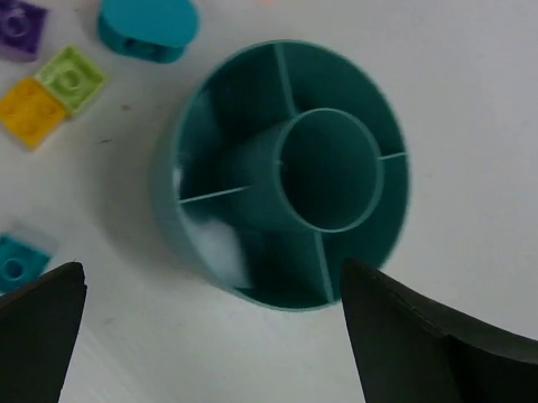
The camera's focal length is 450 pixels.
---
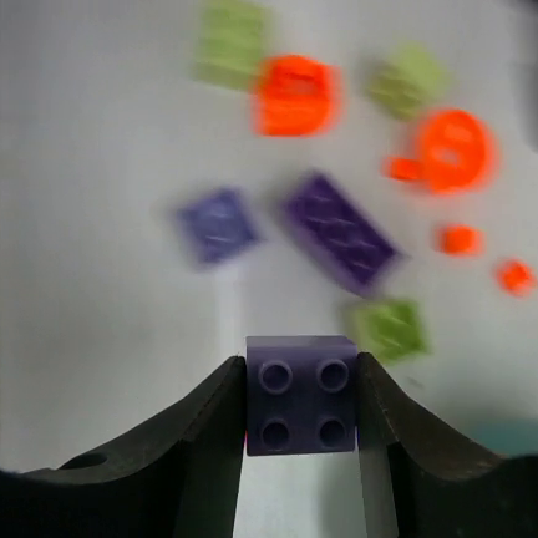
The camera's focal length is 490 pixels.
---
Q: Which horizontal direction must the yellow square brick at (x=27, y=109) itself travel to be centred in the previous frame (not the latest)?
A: Right.
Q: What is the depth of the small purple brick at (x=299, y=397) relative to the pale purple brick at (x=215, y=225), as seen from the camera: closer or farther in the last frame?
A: Closer.
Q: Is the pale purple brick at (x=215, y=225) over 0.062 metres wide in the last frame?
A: Nope.
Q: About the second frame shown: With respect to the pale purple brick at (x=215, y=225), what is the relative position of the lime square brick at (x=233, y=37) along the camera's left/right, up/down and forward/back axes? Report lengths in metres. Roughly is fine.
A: 0.01 metres to the right, 0.10 metres up and 0.01 metres forward.
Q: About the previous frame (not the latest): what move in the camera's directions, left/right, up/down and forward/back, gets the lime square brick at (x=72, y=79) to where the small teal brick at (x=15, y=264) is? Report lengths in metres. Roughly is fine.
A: 0.03 metres to the left, 0.11 metres down and 0.01 metres back.
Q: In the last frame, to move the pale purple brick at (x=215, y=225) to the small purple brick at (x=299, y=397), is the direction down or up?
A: Down.
